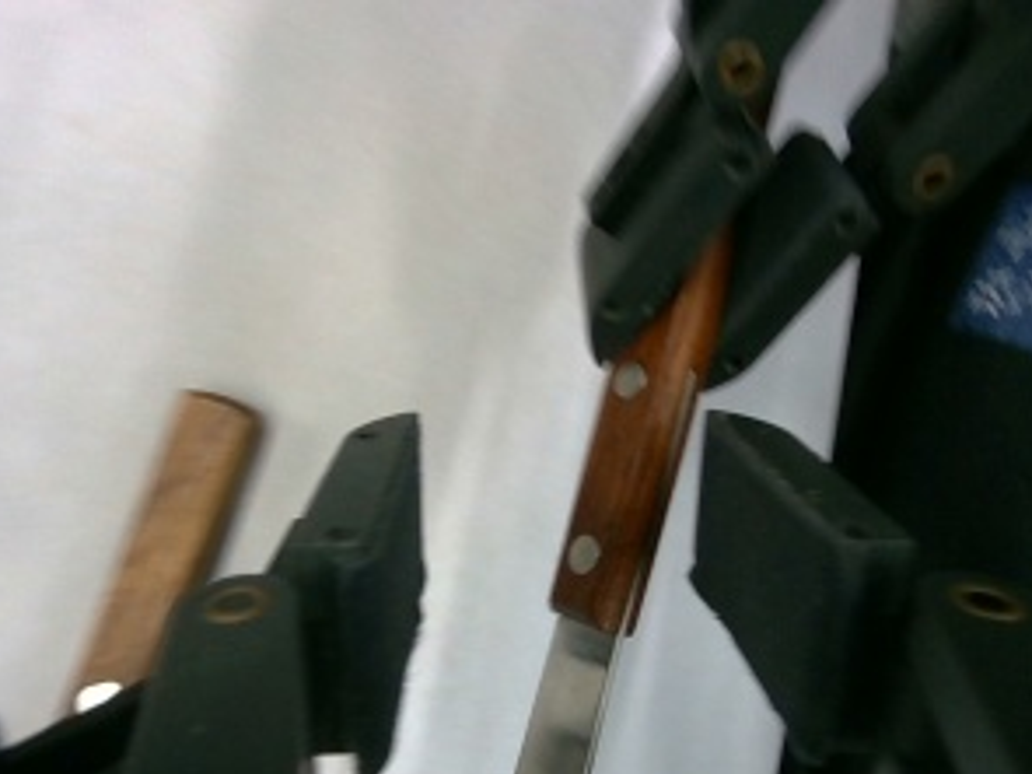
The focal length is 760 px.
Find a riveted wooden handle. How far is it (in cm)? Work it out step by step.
Location: (634, 464)
Edge pixels: (585, 623), (686, 280)
Apparent size = √((686 - 585)² + (623 - 280)²) = 358 px
Actual size ≈ 5.4 cm
Distance = focal length × actual size / apparent size = 760 × 5.4 / 358 = 11.5 cm
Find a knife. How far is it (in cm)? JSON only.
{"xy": [173, 527], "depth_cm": 14.9}
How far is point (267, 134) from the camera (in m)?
0.174
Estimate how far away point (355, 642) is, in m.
0.072
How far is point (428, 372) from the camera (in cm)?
17.1
